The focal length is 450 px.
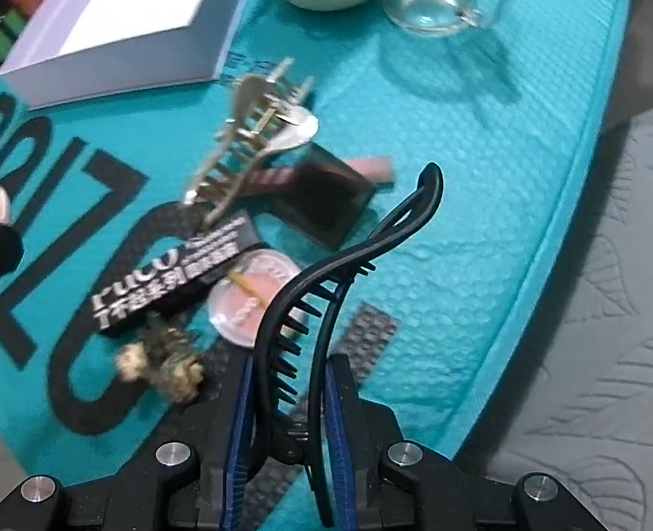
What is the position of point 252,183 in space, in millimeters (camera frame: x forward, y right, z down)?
(259, -44, -49)

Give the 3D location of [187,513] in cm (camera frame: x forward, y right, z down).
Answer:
(6.4, -2.2, 4.1)

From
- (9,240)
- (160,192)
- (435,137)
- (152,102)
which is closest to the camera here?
(9,240)

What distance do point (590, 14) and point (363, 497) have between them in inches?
15.08

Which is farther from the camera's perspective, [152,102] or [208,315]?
[152,102]

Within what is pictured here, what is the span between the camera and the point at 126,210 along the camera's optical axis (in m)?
0.29

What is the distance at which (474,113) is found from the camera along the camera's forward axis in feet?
0.89

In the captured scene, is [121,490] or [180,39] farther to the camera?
[180,39]

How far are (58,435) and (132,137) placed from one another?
0.753 feet

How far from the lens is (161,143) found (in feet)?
1.02

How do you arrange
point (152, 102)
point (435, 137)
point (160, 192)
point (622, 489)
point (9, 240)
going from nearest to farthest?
point (9, 240), point (622, 489), point (435, 137), point (160, 192), point (152, 102)

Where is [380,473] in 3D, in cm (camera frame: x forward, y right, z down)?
(7.5, 1.0, 3.8)

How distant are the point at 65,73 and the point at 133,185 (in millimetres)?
138

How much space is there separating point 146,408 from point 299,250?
5.17 inches

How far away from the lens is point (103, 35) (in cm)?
38.0

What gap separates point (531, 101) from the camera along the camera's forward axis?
0.27 m

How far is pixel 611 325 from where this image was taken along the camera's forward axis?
0.27 m

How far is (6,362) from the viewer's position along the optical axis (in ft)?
0.88

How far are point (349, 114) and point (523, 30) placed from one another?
15.9cm

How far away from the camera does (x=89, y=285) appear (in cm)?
28.0

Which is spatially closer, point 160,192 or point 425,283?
point 425,283

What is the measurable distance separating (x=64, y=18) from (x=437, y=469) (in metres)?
0.54

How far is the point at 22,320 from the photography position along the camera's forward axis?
0.919 ft
